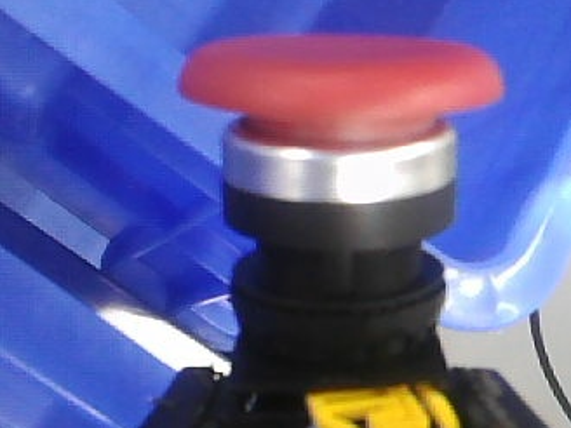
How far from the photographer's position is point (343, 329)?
10.5 cm

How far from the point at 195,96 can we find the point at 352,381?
0.040 meters

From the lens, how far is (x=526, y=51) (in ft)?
0.878

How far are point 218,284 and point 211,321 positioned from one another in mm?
42

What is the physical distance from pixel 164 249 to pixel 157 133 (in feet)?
0.275

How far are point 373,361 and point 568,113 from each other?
0.417ft

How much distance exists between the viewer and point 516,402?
106mm

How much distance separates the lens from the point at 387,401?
104 mm

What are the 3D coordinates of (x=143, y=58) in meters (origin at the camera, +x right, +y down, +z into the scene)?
(-0.029, -0.031, 0.176)

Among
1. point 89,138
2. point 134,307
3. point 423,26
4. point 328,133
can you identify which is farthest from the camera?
point 423,26

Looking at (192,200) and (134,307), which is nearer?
(192,200)

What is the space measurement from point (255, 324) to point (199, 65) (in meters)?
0.033

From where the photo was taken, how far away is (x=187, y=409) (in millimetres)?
107

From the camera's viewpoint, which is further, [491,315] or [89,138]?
[89,138]

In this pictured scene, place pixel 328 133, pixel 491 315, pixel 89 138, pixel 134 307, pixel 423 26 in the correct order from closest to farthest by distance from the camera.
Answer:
pixel 328 133 < pixel 491 315 < pixel 89 138 < pixel 134 307 < pixel 423 26

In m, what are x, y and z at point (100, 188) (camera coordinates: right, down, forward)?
(-0.052, -0.007, 0.244)

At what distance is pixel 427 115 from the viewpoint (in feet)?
0.326

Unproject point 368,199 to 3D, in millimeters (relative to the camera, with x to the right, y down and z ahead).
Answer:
(10, -2, 99)

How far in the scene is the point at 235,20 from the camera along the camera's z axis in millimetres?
360

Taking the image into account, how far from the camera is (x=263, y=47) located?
0.106m

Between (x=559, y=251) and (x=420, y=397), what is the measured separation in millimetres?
101

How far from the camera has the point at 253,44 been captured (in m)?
0.109

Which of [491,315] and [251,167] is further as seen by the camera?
[491,315]
